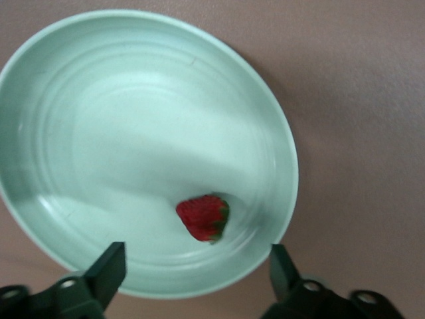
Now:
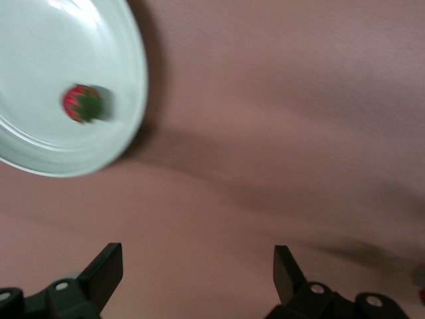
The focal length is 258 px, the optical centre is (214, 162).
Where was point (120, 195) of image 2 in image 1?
[213, 303]
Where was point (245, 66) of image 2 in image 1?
[398, 190]
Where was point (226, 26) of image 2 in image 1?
[387, 150]
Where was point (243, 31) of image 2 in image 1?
[406, 156]
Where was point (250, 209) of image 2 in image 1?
out of view
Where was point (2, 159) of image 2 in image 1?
hidden
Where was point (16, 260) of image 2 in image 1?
out of view
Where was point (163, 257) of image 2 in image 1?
out of view
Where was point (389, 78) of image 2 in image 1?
out of view
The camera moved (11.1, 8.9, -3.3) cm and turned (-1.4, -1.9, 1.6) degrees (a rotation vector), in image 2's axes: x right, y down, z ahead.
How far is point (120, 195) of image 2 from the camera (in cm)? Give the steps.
Same point in image 1: (213, 303)
Lens distortion: small
Without the rotation = (213, 303) rotated by (1.4, 1.9, -1.6) degrees = (225, 295)
Disparity in x = 225 - 120 = 105 px
Pixels from centre = 225 - 214 = 11 px
Depth = (focal length · move right - pixels from centre · move ahead) / disparity = (258 · 11.1 - 11 · (-3.3)) / 105 = (2863.8 - (-36.3)) / 105 = 2900.1 / 105 = 27.6 cm
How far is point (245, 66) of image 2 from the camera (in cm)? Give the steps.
Same point in image 1: (398, 190)
Lens distortion: small
Without the rotation = (398, 190) rotated by (1.4, 1.9, -1.6) degrees = (411, 179)
Disparity in x = 411 - 245 = 166 px
Pixels from centre = 411 - 214 = 197 px
Depth = (focal length · move right - pixels from centre · move ahead) / disparity = (258 · 11.1 - 197 · (-3.3)) / 166 = (2863.8 - (-650.1)) / 166 = 3513.9 / 166 = 21.2 cm
